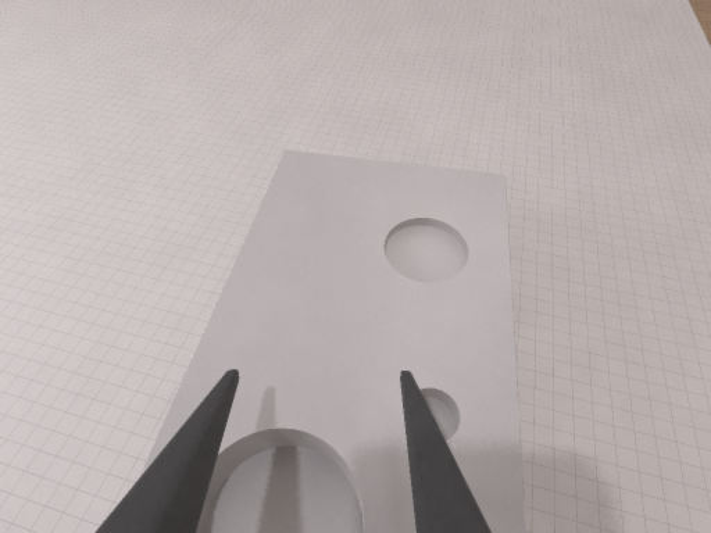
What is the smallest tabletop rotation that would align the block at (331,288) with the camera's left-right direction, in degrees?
80
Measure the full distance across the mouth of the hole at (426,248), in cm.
4
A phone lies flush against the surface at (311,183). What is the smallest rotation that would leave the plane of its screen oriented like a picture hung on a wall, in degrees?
90
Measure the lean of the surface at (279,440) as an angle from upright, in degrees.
1
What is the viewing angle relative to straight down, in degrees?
37
